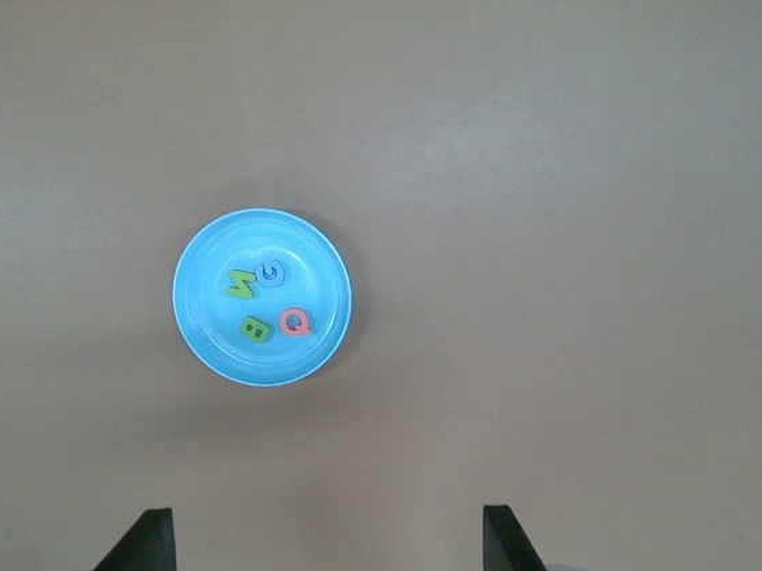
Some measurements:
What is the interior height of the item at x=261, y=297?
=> 2.0 cm
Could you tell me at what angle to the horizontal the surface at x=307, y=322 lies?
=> 7 deg
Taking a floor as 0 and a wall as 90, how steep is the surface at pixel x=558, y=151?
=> 0 deg
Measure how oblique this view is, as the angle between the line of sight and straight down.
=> 6 deg
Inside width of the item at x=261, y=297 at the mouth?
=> 17.7 cm
